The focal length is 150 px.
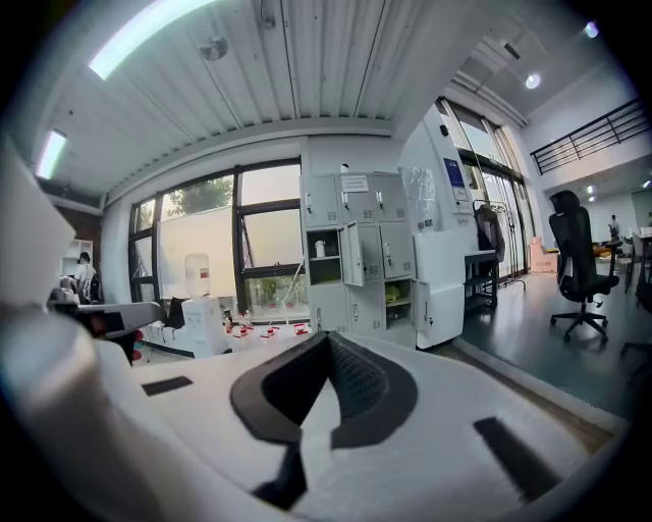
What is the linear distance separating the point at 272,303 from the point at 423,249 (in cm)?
178.7

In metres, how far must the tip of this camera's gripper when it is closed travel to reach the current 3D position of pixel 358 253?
0.885

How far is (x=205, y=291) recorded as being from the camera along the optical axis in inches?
53.14

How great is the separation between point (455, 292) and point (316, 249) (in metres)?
1.298

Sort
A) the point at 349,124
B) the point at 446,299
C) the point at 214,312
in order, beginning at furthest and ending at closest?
the point at 349,124
the point at 214,312
the point at 446,299

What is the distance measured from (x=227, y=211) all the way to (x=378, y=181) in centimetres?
193.9

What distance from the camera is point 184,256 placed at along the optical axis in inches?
71.87

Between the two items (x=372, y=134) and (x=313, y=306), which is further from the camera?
(x=372, y=134)

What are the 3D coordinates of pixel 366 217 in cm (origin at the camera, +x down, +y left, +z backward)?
(-32.5, -30.7, -118.6)

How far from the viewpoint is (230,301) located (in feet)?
5.945

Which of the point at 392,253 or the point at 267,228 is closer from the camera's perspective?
the point at 392,253

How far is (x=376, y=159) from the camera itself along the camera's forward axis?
1.673 metres

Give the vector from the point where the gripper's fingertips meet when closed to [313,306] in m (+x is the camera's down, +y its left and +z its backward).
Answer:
(0.316, 0.104, -1.041)

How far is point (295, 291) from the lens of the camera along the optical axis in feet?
6.275

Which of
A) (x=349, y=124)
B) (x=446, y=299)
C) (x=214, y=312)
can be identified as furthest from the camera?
(x=349, y=124)

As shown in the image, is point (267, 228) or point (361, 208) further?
point (267, 228)

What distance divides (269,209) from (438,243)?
6.377ft

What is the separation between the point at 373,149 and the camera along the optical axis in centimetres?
167.8

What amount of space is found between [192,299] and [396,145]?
308.4 centimetres

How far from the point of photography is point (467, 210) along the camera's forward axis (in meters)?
1.715

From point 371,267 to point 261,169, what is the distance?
203.1 centimetres

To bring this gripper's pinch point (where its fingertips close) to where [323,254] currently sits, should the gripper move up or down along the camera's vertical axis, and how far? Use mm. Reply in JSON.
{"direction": "up", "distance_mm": 85}

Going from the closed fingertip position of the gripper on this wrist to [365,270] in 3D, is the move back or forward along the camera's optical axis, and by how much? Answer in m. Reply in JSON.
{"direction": "forward", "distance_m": 1.069}

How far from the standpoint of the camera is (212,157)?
156.5 cm

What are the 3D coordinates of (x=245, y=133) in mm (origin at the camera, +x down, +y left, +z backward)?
(-1580, 1043, -1481)

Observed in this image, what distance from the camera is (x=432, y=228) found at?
1198 millimetres

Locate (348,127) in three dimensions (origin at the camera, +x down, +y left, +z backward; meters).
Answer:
(-1.609, -0.260, -1.555)
